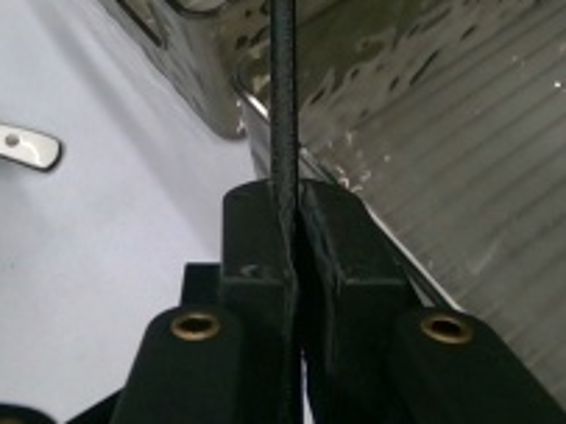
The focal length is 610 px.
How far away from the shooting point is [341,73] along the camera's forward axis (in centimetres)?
23.2

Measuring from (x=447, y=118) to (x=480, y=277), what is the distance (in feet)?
0.23

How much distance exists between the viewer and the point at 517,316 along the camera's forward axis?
21.9 cm

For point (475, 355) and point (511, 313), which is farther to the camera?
point (511, 313)

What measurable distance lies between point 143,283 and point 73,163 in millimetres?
68

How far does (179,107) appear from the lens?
27.2cm

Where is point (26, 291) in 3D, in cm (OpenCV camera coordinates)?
(-10.3, 3.2, 23.5)

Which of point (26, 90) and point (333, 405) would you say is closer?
point (333, 405)

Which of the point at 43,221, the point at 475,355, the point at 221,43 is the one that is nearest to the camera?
the point at 475,355

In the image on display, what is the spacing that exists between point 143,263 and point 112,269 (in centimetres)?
1.3

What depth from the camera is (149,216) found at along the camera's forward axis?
0.25 metres

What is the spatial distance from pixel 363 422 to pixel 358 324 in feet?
0.04

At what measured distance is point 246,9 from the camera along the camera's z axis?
196 millimetres

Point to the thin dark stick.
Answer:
[283,59]

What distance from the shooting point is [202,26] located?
0.19m

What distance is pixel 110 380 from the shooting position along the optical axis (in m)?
0.22

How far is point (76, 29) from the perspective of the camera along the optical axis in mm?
298

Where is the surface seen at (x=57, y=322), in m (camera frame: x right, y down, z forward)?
(-0.087, 0.043, 0.228)
